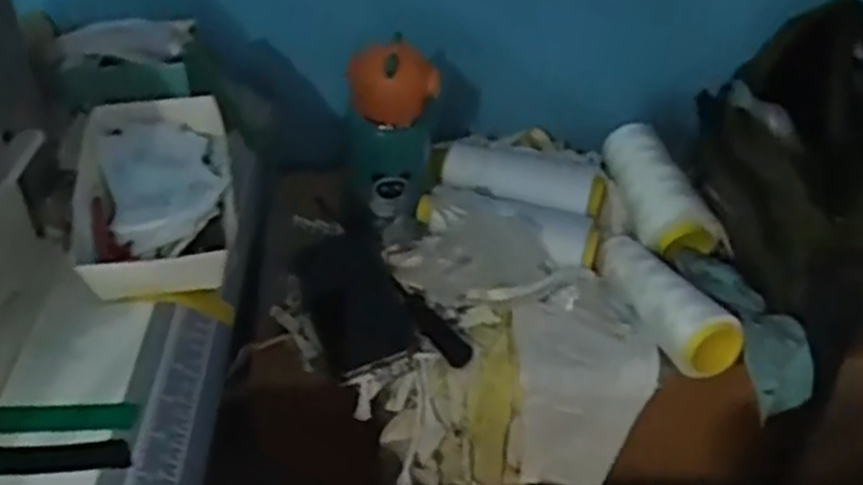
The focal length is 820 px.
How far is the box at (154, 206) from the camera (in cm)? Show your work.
Endpoints: (153, 100), (153, 295)
True size ≈ 13.5 cm
Apparent size = 295 − 100 = 195 px
Distance from the camera = focal length × true size / apparent size = 820 × 13.5 / 195 = 56.8 cm
